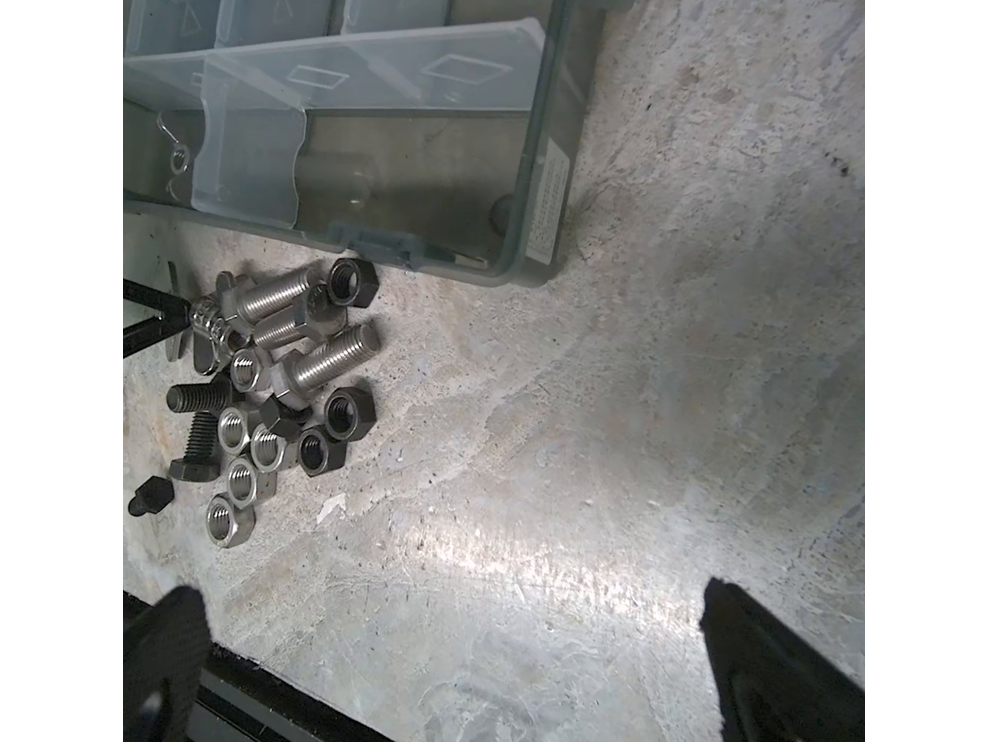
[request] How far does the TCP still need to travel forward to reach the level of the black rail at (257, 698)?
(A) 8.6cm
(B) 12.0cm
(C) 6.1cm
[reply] (A) 8.6cm
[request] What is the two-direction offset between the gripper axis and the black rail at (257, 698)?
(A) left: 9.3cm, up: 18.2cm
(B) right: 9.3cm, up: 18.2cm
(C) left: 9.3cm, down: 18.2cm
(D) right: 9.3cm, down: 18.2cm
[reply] (C) left: 9.3cm, down: 18.2cm
